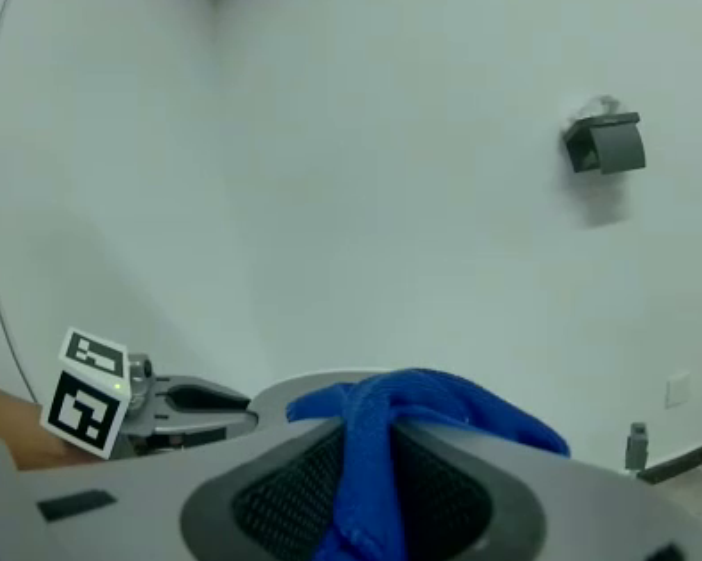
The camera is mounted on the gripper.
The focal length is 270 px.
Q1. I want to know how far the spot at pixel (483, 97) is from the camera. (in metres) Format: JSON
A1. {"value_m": 0.590}

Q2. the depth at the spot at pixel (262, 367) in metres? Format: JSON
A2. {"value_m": 0.894}

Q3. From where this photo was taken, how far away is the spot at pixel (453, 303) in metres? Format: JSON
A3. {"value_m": 0.673}

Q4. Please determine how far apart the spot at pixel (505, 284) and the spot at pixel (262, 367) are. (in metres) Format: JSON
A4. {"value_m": 0.806}

